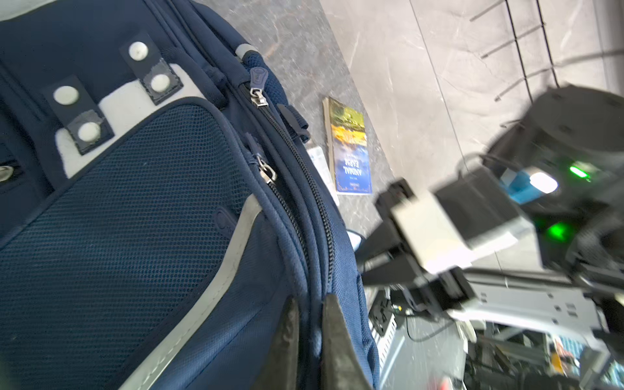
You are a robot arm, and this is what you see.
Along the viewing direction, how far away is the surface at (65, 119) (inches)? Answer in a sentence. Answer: In camera coordinates, the surface at (65, 119) has a depth of 5.6 inches.
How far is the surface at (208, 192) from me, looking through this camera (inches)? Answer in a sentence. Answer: From the lens, the surface at (208, 192) is about 4.8 inches away.
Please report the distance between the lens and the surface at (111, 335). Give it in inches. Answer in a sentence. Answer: The range from the camera to the surface at (111, 335) is 4.3 inches.
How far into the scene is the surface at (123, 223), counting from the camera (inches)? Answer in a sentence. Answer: The z-distance from the camera to the surface at (123, 223) is 4.9 inches.
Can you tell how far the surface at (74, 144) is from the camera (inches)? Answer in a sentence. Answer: Looking through the camera, the surface at (74, 144) is about 5.6 inches away.
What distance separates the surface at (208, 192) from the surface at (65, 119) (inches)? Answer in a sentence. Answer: Taking depth into account, the surface at (208, 192) and the surface at (65, 119) are 4.5 inches apart.
